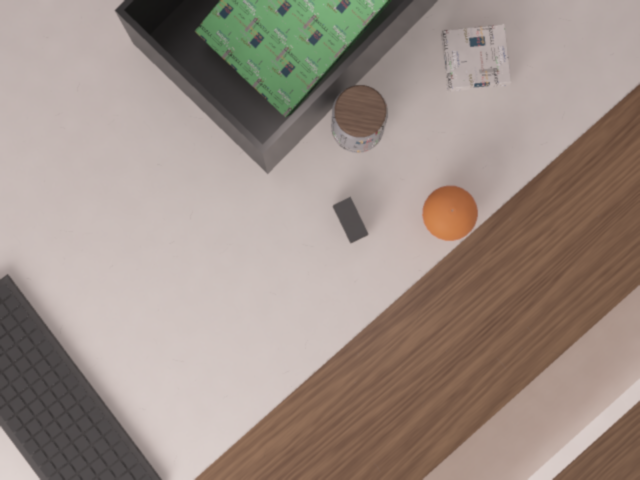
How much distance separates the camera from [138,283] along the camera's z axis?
232.3cm

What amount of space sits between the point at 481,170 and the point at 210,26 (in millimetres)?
420

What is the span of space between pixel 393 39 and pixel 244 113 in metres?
0.230

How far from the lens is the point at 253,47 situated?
2254 mm

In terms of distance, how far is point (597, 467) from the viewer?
308.0cm

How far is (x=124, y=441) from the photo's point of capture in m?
2.292

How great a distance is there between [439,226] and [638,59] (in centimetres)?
37.2

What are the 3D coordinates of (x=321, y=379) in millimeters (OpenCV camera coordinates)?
(3, 254, 3091)

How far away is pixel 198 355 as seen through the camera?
231.5cm

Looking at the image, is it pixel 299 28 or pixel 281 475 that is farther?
pixel 281 475

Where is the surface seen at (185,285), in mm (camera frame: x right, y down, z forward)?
(-184, 62, 2323)

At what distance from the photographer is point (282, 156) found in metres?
2.309

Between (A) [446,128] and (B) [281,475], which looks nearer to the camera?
(A) [446,128]

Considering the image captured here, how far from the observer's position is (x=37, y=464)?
228.7 cm

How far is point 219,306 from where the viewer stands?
7.613 ft

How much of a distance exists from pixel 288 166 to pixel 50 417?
469 millimetres
